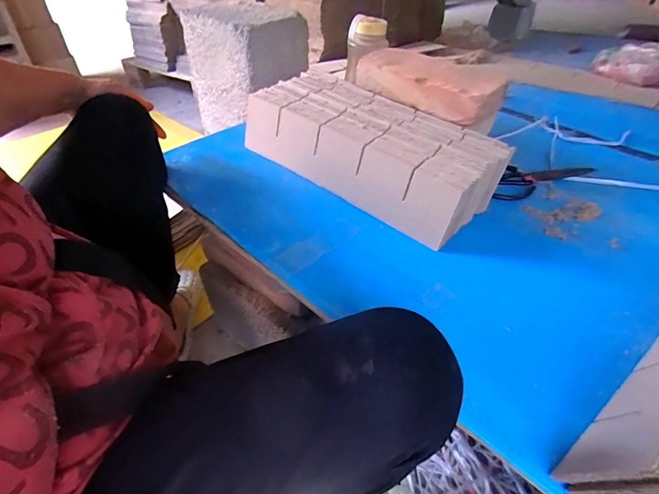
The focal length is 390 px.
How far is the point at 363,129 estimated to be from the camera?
2.064ft

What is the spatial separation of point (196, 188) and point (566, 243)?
0.57m

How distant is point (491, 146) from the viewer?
59.9cm

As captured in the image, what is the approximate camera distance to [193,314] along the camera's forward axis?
2.685ft

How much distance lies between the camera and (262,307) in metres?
0.62

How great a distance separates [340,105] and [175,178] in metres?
0.30

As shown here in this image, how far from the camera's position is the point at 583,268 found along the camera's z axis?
0.53 meters

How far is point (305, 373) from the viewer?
0.846 ft

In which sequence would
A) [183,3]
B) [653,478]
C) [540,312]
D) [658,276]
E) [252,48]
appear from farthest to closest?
[183,3]
[252,48]
[658,276]
[540,312]
[653,478]

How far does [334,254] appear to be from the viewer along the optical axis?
0.55 m

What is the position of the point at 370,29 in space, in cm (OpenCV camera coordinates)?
(7.9, -42.2, 76.2)

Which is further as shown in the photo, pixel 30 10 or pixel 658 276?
pixel 30 10

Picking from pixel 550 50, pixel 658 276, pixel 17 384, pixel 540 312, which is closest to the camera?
pixel 17 384

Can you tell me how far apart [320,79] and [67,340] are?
64.2 centimetres

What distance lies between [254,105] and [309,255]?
0.33 meters

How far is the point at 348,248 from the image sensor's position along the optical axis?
22.05 inches

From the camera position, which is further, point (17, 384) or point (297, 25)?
point (297, 25)

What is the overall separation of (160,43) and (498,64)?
1334 millimetres

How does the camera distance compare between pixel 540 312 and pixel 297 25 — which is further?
pixel 297 25

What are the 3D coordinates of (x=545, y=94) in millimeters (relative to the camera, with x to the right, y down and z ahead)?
(531, -376, 967)

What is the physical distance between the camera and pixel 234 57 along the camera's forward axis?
0.84 meters

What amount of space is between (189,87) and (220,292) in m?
1.30

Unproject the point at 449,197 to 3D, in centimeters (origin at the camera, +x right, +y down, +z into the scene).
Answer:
(16.1, -6.7, 52.7)
